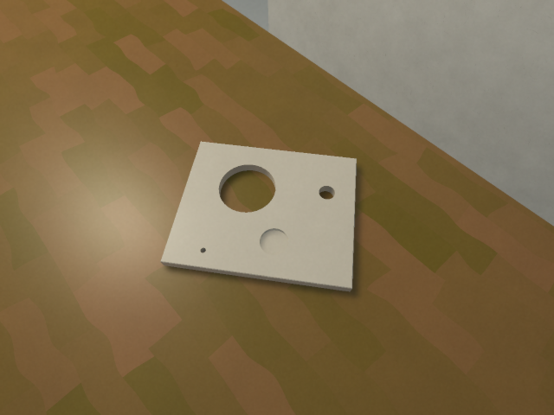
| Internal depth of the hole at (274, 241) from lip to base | 3 mm |
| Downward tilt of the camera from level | 61 deg |
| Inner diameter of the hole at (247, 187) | 51 mm |
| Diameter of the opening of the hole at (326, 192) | 14 mm |
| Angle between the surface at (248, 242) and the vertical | 90 deg |
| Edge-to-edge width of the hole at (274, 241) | 24 mm |
